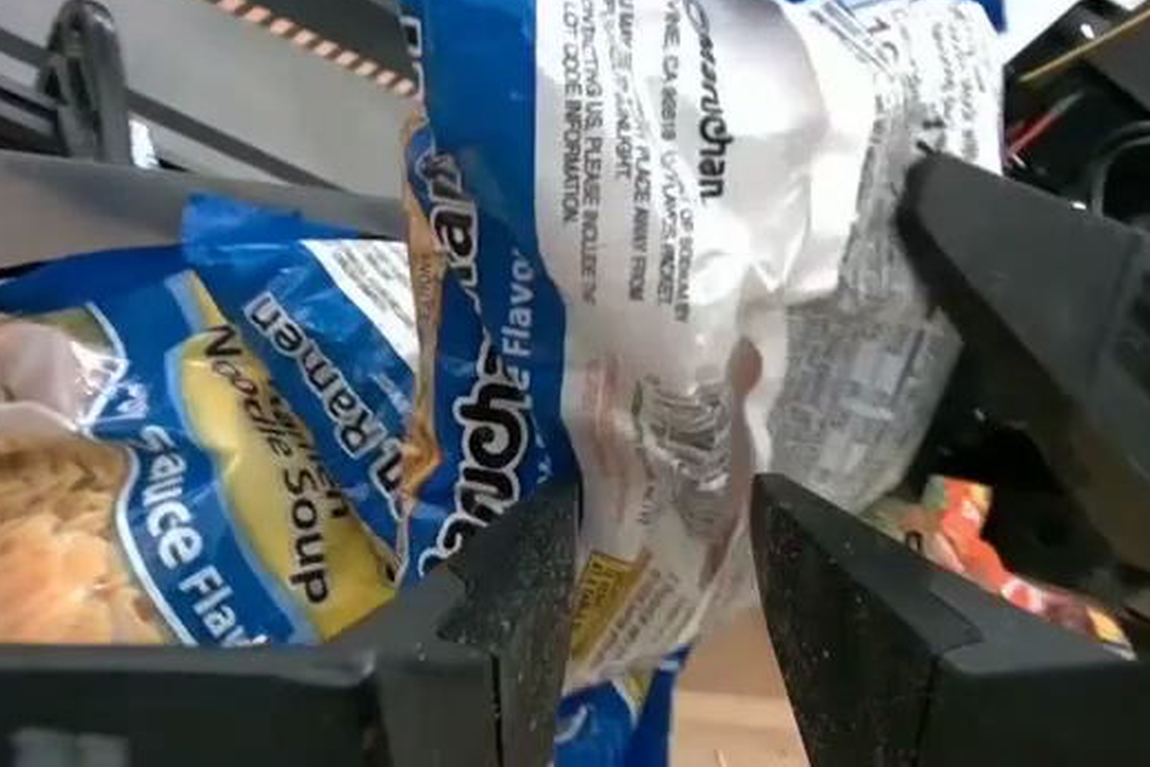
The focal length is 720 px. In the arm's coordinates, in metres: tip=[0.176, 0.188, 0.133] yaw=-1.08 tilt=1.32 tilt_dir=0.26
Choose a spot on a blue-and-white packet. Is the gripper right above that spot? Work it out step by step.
Blue-and-white packet: at (701, 302)
Going straight down, the gripper lands at: (662, 500)
Gap right in the image ≈ -0.020 m (measured in the arm's xy plane; from this camera angle, the point appears right of the landing spot)
Gap up in the image ≈ 0.005 m
Image right, in the arm's axes = (cos(yaw), sin(yaw)) = (cos(-1.08), sin(-1.08)) = (0.471, -0.882)
Image up, in the arm's axes = (-sin(yaw), cos(yaw)) = (0.882, 0.471)
Move = gap right * image right + gap up * image up = -0.020 * (0.471, -0.882) + 0.005 * (0.882, 0.471) = (-0.005, 0.020) m
Goal = tip + move = (0.176, 0.188) + (-0.005, 0.020) = (0.171, 0.208) m
Length of the move = sqrt((-0.005)^2 + 0.020^2) = 0.021 m
Lined up (within 0.02 m)? 0.021 >= 0.02, so no
